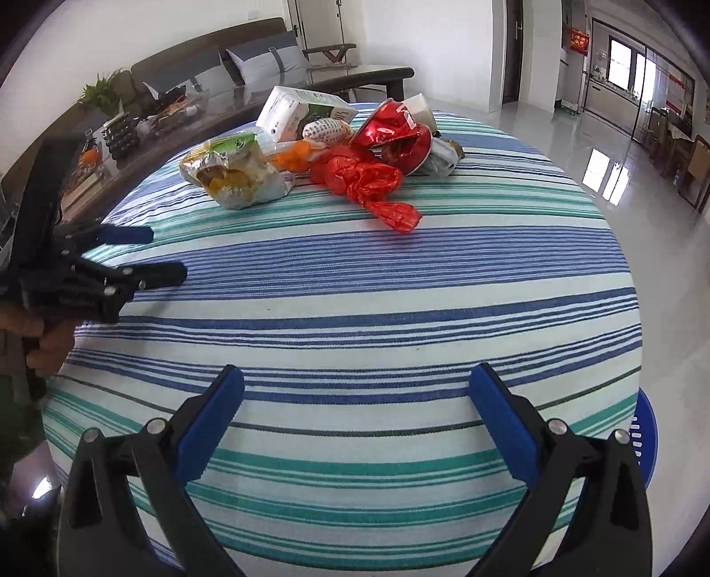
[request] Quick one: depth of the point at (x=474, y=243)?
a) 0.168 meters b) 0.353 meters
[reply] a
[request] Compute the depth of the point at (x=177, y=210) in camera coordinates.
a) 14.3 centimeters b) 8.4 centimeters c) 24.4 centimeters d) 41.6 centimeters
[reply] c
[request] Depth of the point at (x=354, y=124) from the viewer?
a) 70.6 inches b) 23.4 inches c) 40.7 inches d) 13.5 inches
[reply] d
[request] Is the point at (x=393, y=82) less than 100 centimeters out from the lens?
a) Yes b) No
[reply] a
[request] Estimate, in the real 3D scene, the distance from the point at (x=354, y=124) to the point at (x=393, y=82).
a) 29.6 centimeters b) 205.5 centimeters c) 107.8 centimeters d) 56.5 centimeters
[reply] d
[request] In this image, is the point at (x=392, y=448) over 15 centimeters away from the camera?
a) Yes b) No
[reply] b
